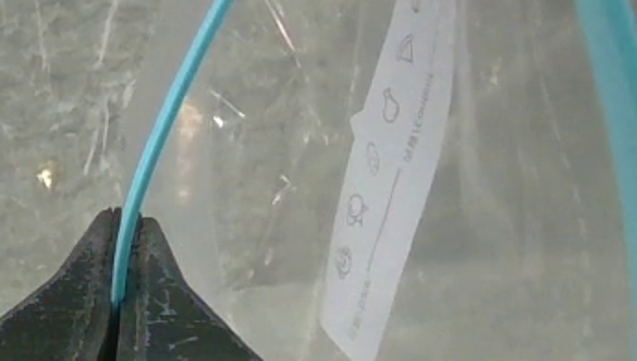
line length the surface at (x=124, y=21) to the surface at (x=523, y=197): 20cm
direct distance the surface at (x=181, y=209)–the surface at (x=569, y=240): 17cm
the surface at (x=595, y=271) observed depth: 33cm
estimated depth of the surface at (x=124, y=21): 38cm
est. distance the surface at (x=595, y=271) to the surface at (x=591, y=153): 4cm
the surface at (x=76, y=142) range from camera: 39cm
